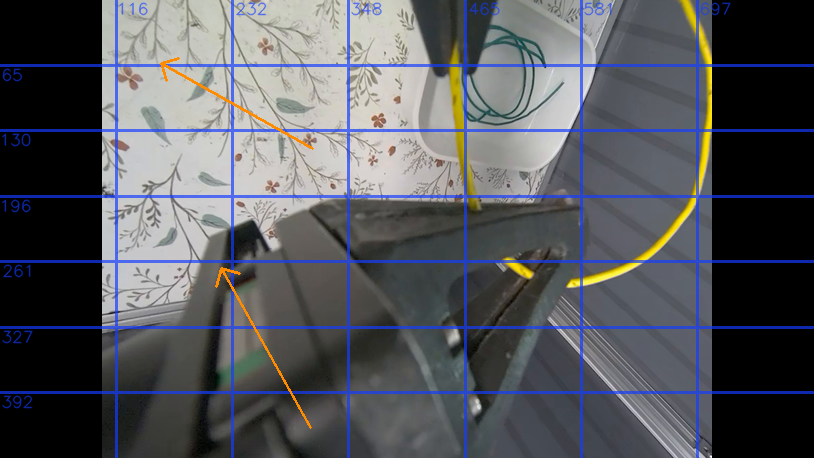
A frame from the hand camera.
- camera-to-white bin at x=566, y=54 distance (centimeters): 42.2
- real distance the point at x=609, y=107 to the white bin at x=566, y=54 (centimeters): 15.3
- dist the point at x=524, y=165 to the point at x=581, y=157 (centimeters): 17.6
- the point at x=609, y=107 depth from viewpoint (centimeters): 51.3
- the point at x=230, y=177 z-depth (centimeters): 37.8
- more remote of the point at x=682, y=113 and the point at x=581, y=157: point at x=581, y=157
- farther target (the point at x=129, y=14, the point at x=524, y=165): point at x=524, y=165
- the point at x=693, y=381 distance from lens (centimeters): 41.7
